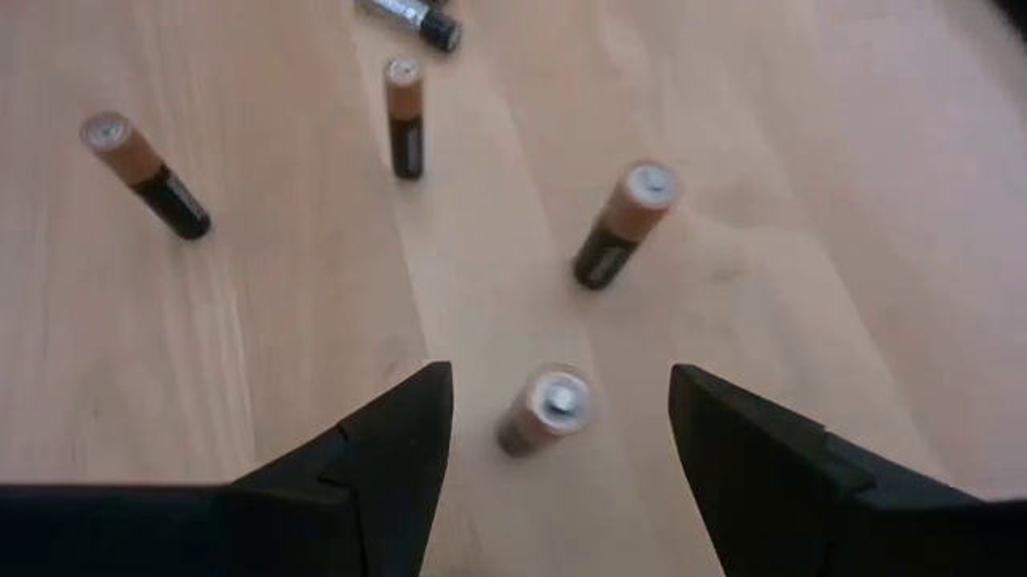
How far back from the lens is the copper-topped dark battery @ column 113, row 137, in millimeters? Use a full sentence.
The copper-topped dark battery @ column 113, row 137 is at a depth of 112mm.
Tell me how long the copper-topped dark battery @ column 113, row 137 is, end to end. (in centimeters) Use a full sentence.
Along its longest axis, the copper-topped dark battery @ column 113, row 137 measures 4.1cm.
